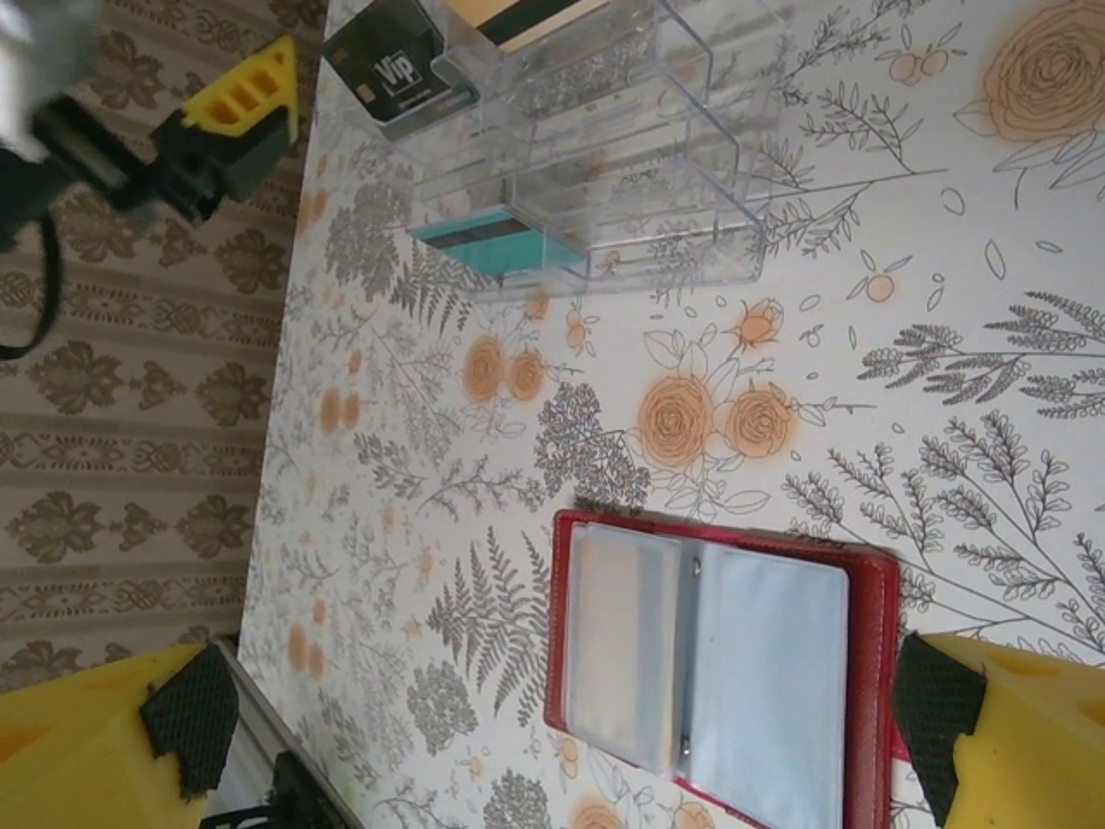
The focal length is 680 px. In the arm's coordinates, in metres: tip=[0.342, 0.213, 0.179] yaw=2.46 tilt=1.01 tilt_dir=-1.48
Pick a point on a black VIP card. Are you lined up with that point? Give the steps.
Black VIP card: at (382, 52)
Where the gripper would land, going straight down: (973, 602)
Error right in the picture ≈ -0.182 m
Error up in the picture ≈ 0.250 m
Picture right, in the arm's axes = (cos(yaw), sin(yaw)) = (cos(2.46), sin(2.46)) = (-0.777, 0.630)
Picture up, in the arm's axes = (-sin(yaw), cos(yaw)) = (-0.630, -0.777)
Move = error right × picture right + error up × picture up = -0.182 × (-0.777, 0.630) + 0.250 × (-0.630, -0.777) = (-0.016, -0.309) m
Target = tip + move = (0.342, 0.213) + (-0.016, -0.309) = (0.326, -0.096) m
Length of the move = √((-0.016)² + (-0.309)²) = 0.309 m
Lined up (within 0.02 m)? 0.309 ≥ 0.02, so no
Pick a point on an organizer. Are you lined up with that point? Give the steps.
Organizer: at (593, 151)
Where the gripper would land, going straight down: (973, 602)
Error right in the picture ≈ -0.145 m
Error up in the picture ≈ 0.221 m
Picture right, in the arm's axes = (cos(yaw), sin(yaw)) = (cos(2.46), sin(2.46)) = (-0.777, 0.630)
Picture up, in the arm's axes = (-sin(yaw), cos(yaw)) = (-0.630, -0.777)
Move = error right × picture right + error up × picture up = -0.145 × (-0.777, 0.630) + 0.221 × (-0.630, -0.777) = (-0.027, -0.263) m
Target = tip + move = (0.342, 0.213) + (-0.027, -0.263) = (0.315, -0.050) m
Length of the move = √((-0.027)² + (-0.263)²) = 0.264 m
Lined up (within 0.02 m)? 0.264 ≥ 0.02, so no
